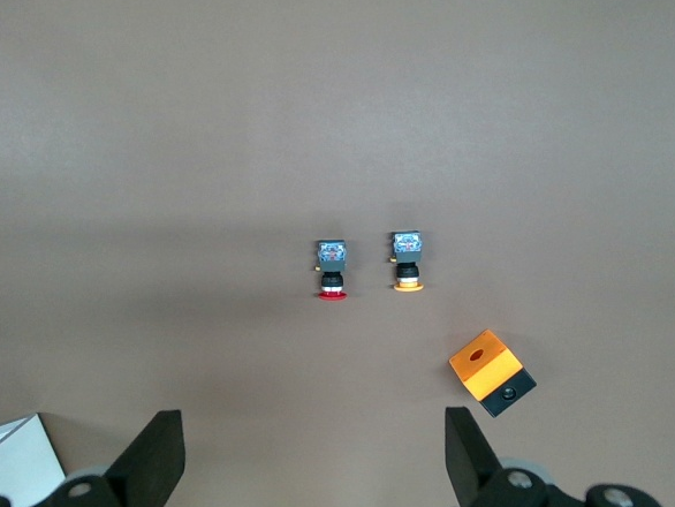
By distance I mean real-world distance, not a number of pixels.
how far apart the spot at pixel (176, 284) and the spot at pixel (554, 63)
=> 567 millimeters
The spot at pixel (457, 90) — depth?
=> 561 millimeters
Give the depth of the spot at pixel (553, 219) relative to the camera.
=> 589 millimeters
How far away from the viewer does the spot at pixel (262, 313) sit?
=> 609 millimeters
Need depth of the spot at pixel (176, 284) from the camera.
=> 601 millimeters
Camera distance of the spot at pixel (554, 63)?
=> 556 millimeters
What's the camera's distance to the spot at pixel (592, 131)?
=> 570 millimeters
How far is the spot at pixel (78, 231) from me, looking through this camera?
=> 588 millimeters
